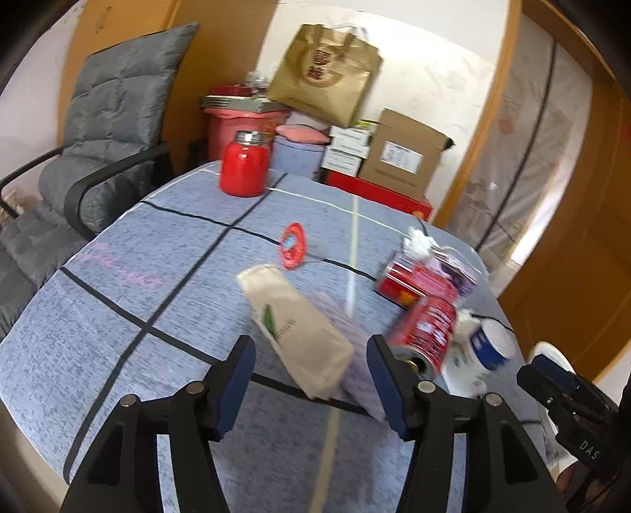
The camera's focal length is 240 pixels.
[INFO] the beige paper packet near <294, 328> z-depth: 13.6 centimetres
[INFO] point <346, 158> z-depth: 73.4 centimetres
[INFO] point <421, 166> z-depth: 70.3 centimetres
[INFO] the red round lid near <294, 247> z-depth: 24.6 centimetres
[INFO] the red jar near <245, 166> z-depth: 33.7 centimetres
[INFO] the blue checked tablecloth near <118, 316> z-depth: 15.2 centimetres
